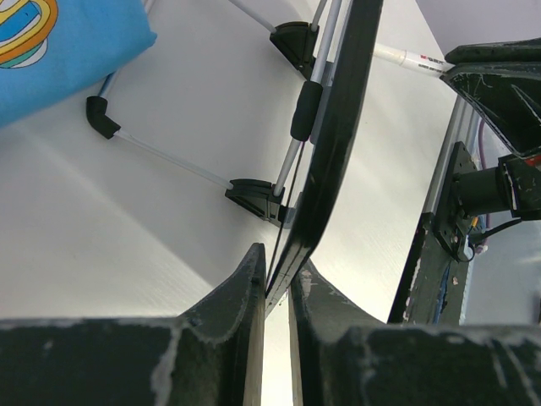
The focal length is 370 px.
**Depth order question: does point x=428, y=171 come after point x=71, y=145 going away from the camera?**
Yes

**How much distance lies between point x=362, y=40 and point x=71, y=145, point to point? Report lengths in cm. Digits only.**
18.7

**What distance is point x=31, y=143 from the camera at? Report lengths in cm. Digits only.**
19.3

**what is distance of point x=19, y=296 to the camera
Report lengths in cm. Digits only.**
17.8

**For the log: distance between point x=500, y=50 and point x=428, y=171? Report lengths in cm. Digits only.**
29.6

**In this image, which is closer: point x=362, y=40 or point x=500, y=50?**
point x=362, y=40

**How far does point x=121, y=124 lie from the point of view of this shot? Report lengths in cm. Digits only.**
22.7

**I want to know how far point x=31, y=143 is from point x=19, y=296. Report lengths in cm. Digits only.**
7.8

